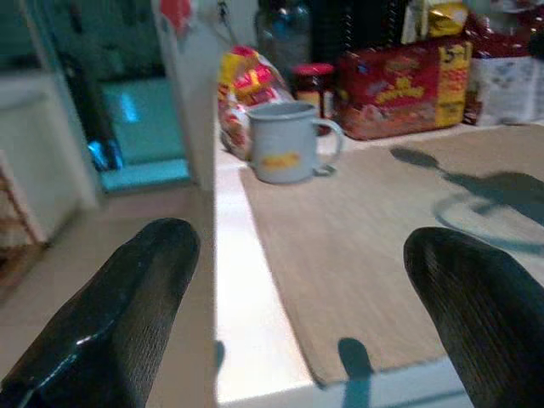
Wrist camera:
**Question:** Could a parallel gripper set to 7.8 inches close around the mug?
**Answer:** Yes

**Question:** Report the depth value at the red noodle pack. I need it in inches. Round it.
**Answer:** 19 inches

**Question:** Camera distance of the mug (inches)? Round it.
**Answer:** 15 inches

